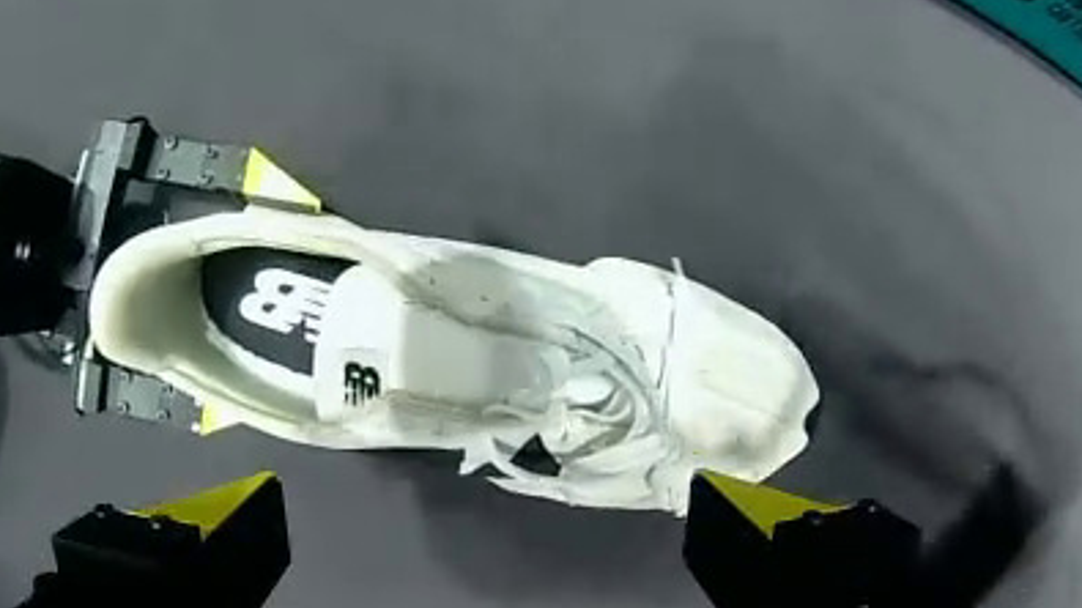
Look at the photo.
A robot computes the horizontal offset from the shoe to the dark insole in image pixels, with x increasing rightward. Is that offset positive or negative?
Negative
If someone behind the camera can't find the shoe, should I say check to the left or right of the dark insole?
Right
